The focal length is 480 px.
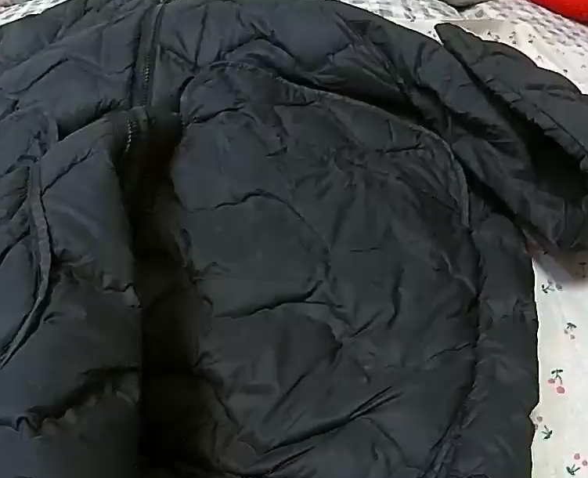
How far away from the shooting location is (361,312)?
22.8cm

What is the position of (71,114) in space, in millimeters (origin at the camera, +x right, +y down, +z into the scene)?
(-164, -101, 333)

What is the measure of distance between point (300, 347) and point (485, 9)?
0.576m

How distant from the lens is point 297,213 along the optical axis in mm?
274

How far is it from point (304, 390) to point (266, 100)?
23.0 cm

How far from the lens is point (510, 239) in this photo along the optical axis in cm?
27.1

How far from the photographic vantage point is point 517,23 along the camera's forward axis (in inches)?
21.33

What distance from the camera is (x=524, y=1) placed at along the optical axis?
633 mm

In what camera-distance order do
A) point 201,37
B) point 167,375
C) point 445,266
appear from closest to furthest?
point 167,375
point 445,266
point 201,37

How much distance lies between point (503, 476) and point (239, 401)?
120mm

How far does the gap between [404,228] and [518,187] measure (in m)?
0.104

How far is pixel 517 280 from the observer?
24.6 cm

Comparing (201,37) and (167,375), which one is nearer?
(167,375)

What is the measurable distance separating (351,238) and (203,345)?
0.324ft

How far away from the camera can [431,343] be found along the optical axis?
8.50 inches

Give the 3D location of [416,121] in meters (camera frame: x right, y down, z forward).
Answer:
(0.094, -0.092, 0.357)

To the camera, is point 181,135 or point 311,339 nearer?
point 311,339

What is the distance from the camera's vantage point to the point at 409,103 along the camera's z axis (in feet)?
1.187

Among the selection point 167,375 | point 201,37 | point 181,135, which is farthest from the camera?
point 201,37

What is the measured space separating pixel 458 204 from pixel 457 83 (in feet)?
0.376

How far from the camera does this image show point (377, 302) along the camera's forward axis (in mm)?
231

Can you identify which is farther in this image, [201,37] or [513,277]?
[201,37]

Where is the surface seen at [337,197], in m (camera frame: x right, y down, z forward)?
(0.026, -0.024, 0.283)
